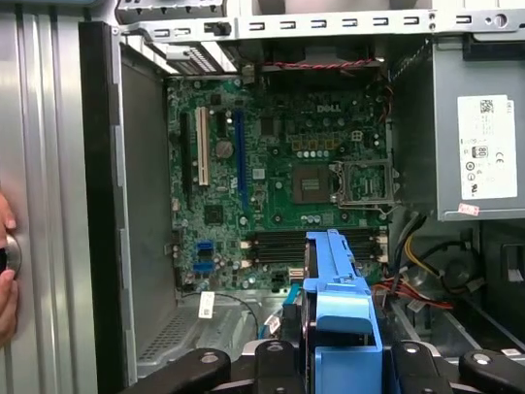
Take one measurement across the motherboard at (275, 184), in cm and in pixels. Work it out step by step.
Real span: about 24.4 cm
Edges: (171, 184), (392, 184)
Span in the image = 392 - 171 = 221 px
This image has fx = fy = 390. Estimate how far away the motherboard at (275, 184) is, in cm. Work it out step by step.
Distance = focal length * real span / span in the image = 390 * 24.4 / 221 = 43.1 cm
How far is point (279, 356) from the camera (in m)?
0.104
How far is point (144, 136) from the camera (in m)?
0.363
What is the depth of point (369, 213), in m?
0.429
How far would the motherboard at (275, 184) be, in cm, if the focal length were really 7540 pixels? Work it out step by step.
Distance = focal length * real span / span in the image = 7540 * 24.4 / 221 = 832.5 cm
